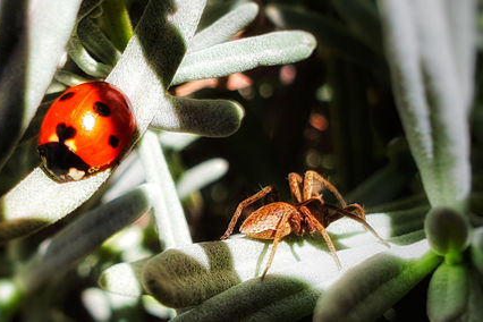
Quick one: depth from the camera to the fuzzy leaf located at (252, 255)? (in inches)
about 2.4 in
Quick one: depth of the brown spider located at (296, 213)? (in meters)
about 0.065 m
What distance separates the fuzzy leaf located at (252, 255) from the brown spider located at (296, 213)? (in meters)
about 0.006 m
